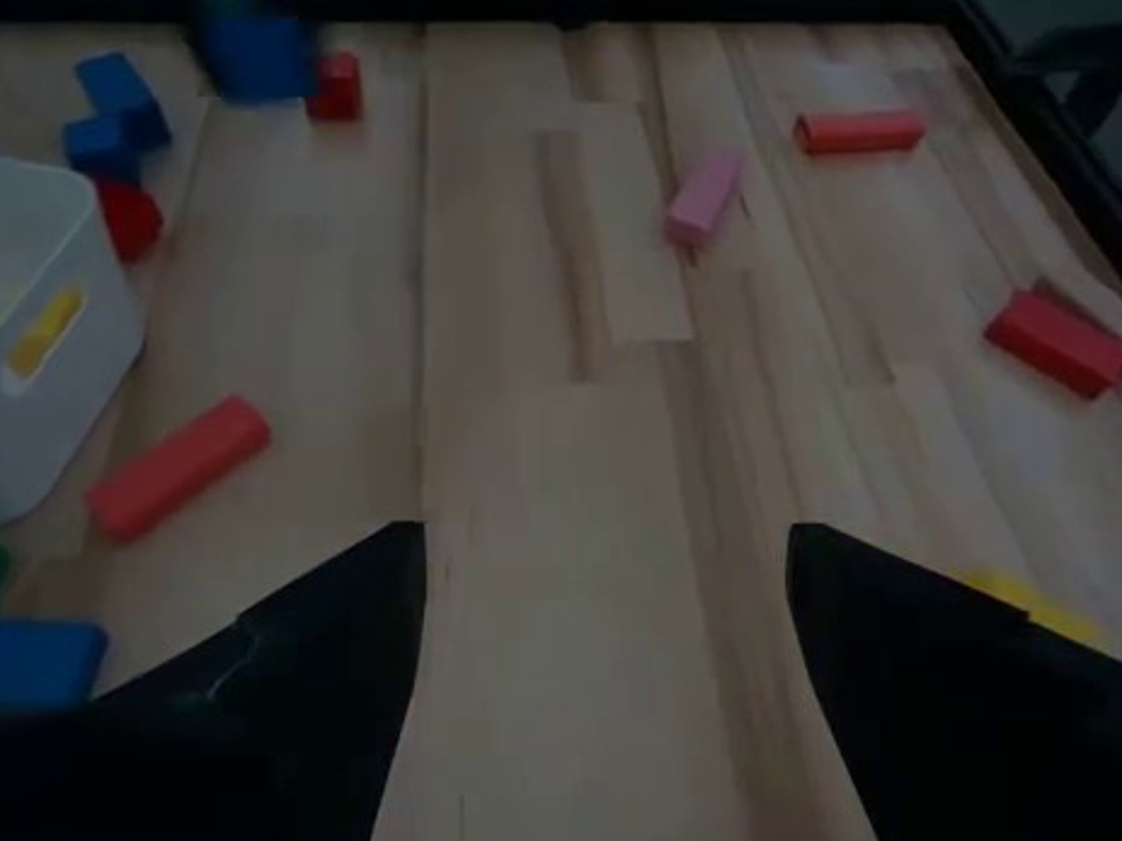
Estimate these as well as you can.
the red block located at 221,439 real width ... 2.7 cm
straight-line distance the blue block located at 1,667 to the red block located at 221,439 ... 11.4 cm
the red block located at 221,439 longest visible dimension ... 7.4 cm
sensor-to-orange-red bar located at 878,129 distance ... 48.9 cm
